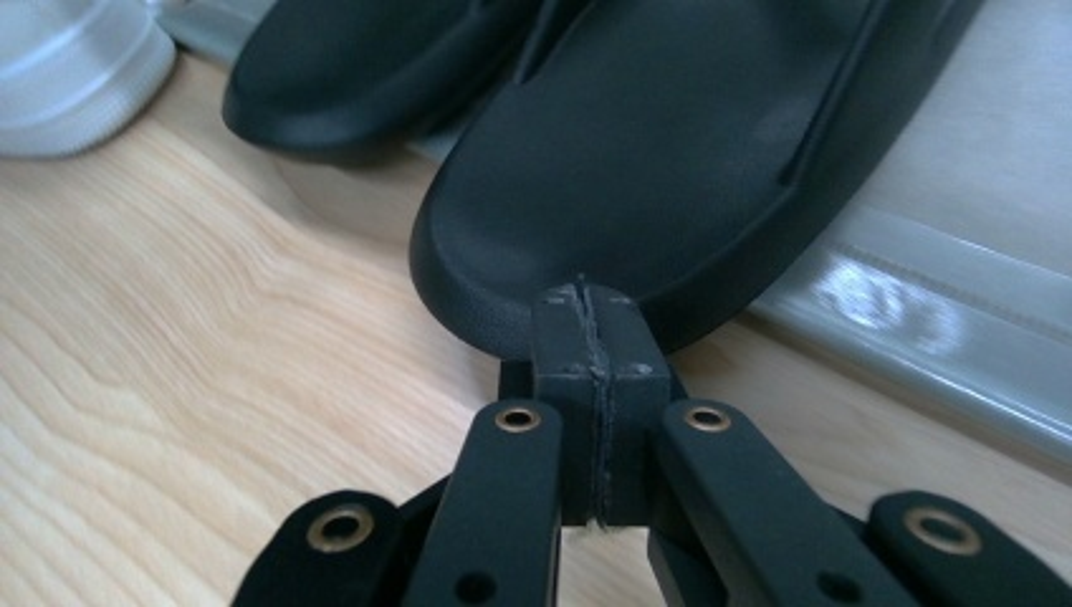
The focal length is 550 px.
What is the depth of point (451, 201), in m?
0.135
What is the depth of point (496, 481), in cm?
6.1
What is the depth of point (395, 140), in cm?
17.0
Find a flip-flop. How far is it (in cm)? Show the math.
Pixel: (355, 69)
Edges: (228, 80), (489, 80)
Apparent size = 489 - 228 = 261 px
Physical size ≈ 8.6 cm
Distance = focal length * physical size / apparent size = 550 * 8.6 / 261 = 18.1 cm
